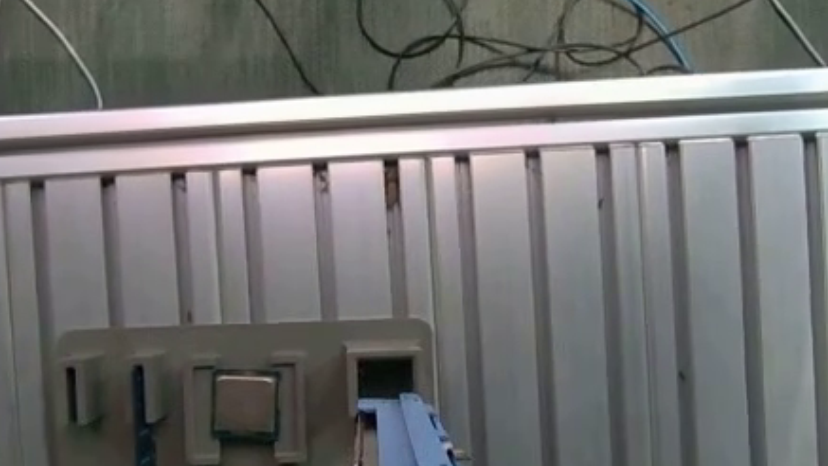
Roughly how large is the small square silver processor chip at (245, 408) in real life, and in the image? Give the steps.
Real span ≈ 3.6 cm
Edges: (245, 372), (245, 438)
Span in pixels = 438 − 372 = 66 px
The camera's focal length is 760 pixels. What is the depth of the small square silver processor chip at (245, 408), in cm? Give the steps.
Depth = focal length × real span ÷ span in pixels = 760 × 3.6 ÷ 66 = 41.5 cm
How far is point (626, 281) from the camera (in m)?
0.43
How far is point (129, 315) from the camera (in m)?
0.42
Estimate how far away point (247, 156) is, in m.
0.42
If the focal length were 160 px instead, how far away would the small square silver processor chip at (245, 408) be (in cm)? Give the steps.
Depth = focal length × real span ÷ span in pixels = 160 × 3.6 ÷ 66 = 8.7 cm
